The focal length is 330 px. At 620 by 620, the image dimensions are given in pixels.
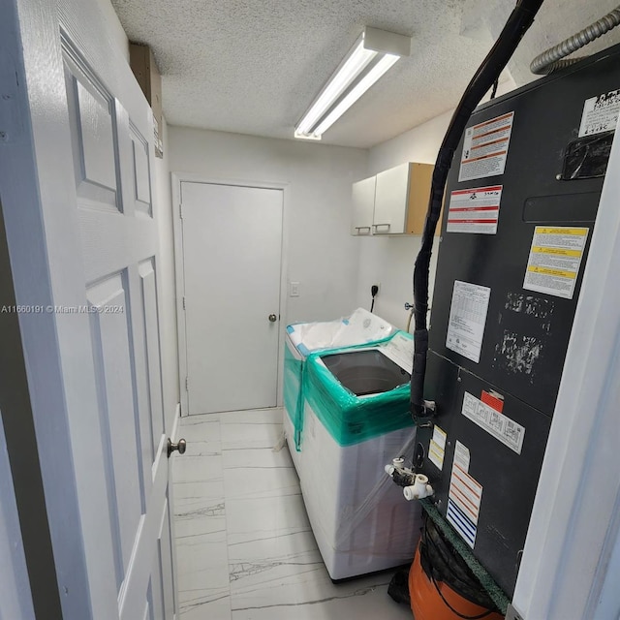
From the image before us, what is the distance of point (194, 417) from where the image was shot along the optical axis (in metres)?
3.00

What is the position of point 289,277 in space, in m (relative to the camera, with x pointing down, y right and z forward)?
(-0.30, -0.19, 3.01)

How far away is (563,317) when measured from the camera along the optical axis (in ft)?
2.03

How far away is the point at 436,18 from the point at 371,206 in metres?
1.11

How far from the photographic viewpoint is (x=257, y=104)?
6.59 feet

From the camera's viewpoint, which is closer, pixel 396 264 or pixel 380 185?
pixel 380 185

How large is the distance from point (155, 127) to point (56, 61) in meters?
1.25

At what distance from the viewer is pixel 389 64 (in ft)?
4.38

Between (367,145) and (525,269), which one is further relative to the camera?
(367,145)

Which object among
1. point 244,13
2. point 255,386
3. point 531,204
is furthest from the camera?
point 255,386

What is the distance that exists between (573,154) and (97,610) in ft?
3.53

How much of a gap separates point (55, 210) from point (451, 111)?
221 cm

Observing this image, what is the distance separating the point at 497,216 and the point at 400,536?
1.65 m

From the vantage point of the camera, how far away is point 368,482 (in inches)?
60.7

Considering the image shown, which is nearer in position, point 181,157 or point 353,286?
point 181,157

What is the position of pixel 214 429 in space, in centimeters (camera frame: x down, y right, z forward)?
(105, -83, 286)

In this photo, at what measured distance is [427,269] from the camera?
915 millimetres

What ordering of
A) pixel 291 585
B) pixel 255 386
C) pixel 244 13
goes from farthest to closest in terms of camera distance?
pixel 255 386, pixel 291 585, pixel 244 13

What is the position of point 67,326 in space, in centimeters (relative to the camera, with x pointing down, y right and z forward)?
(2, -29, 39)

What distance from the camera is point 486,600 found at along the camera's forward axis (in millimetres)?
1111

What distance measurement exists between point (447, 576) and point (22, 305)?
4.97 feet

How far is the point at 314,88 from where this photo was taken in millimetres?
1779

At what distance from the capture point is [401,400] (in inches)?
58.6
